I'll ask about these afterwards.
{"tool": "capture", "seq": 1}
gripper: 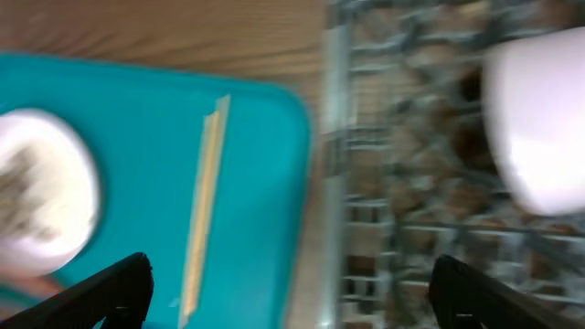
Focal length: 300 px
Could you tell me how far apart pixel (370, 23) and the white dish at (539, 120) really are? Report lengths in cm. roughly 16.0cm
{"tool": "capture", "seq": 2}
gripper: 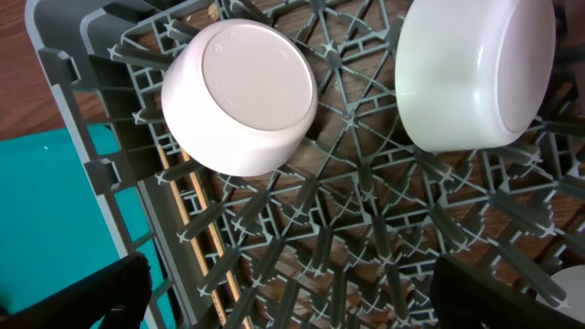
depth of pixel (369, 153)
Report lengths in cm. roughly 28.7cm
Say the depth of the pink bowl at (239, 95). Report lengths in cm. roughly 19.2cm
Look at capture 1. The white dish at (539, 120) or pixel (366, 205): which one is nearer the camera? the white dish at (539, 120)
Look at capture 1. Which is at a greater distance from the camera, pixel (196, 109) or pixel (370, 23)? pixel (196, 109)
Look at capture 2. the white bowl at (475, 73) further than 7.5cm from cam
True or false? true
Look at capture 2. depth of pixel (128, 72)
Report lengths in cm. roughly 31.0cm
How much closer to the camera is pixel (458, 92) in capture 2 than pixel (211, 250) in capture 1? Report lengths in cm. 15.7cm
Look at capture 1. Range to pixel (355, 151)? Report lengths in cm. roughly 28.0cm
